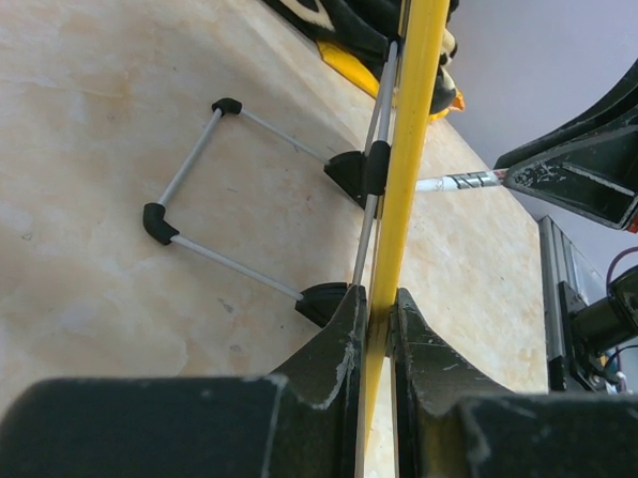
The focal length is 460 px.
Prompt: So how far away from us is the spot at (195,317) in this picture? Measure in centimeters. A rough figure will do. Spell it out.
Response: Twenty-five centimetres

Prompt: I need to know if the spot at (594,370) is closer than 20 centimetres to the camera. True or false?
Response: False

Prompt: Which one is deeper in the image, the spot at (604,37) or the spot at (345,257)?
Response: The spot at (604,37)

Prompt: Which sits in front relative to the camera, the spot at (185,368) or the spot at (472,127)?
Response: The spot at (185,368)

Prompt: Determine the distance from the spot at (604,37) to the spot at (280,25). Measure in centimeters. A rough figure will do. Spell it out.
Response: Fifty-two centimetres

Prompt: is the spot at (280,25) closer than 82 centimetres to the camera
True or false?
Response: True

